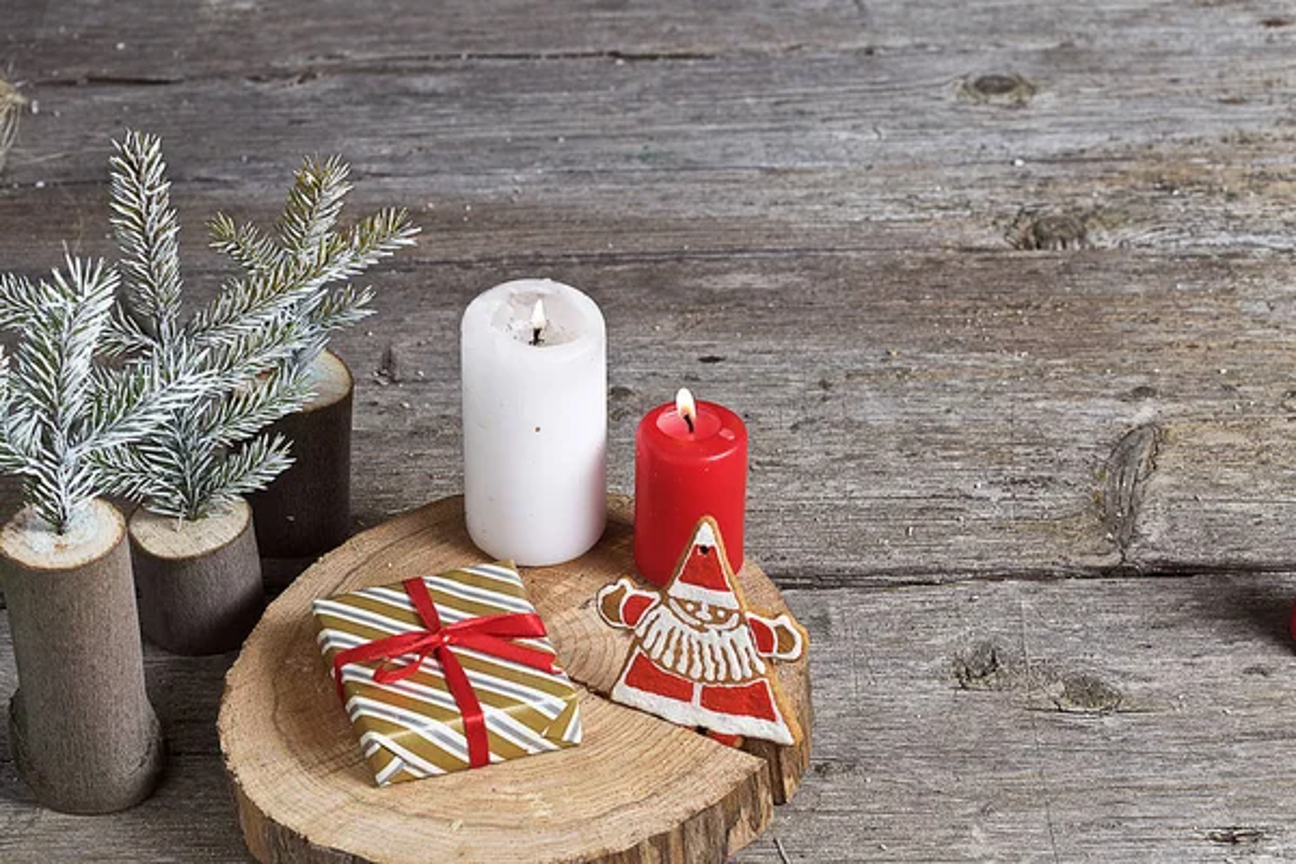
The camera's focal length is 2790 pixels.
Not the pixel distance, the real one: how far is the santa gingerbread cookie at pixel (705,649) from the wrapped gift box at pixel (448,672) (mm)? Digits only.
108
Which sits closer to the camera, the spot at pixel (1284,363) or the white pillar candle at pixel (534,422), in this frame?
white pillar candle at pixel (534,422)
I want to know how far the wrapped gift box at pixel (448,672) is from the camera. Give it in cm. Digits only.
115.8
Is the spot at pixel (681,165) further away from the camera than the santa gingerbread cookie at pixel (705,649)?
yes
